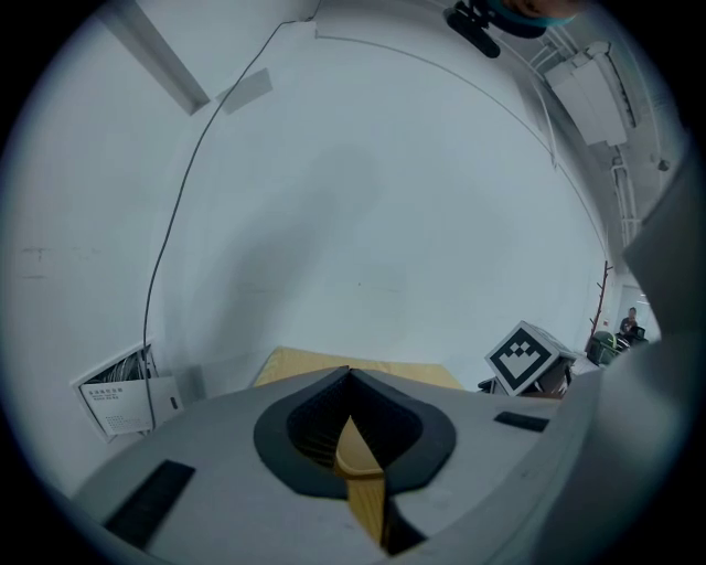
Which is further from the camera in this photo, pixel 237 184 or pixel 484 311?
pixel 484 311

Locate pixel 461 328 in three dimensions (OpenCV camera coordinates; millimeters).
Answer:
(417, 175, 559)

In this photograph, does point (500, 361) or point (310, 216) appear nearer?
point (500, 361)

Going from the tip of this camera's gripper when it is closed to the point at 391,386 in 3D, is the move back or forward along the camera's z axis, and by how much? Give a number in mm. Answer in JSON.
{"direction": "back", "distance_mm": 29}

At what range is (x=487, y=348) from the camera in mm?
597

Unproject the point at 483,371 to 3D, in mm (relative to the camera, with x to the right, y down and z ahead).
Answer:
(628, 425, 619)

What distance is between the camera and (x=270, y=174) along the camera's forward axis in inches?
16.27

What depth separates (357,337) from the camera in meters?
0.51

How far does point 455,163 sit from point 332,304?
2.157 ft

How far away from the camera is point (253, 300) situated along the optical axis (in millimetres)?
457

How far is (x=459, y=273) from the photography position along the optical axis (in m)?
0.53

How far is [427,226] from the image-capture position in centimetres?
49.1

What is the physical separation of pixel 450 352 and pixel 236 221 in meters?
0.87

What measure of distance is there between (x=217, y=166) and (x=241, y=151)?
3.51 inches

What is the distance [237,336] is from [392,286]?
51.9 cm

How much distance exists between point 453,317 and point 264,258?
26.07 inches

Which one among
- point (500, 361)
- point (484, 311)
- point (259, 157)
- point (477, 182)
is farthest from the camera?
point (484, 311)

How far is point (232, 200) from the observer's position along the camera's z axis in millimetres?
407

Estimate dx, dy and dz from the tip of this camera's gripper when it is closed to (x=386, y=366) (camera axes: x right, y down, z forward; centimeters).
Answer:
(10.4, 22.3, 39.5)

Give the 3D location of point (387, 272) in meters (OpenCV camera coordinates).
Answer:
(0.107, -0.032, 0.495)

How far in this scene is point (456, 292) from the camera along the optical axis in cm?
53.5

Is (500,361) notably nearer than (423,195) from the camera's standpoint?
Yes

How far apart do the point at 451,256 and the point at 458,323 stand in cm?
25.4

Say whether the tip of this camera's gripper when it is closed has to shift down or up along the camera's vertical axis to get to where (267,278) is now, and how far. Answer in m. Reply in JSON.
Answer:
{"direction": "up", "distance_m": 0.065}

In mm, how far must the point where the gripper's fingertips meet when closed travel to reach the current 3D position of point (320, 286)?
383

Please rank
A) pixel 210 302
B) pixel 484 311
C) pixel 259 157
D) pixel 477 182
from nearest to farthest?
pixel 259 157, pixel 210 302, pixel 477 182, pixel 484 311

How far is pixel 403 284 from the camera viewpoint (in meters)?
0.51
